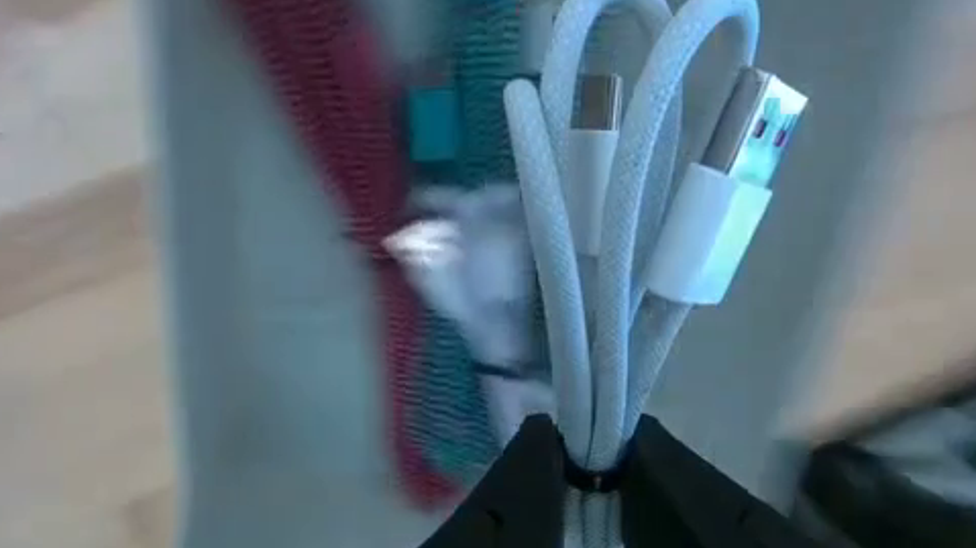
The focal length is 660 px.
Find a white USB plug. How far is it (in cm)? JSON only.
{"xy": [720, 198], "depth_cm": 8.7}
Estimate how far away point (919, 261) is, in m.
0.261
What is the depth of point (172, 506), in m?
0.225
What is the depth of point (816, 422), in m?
0.284
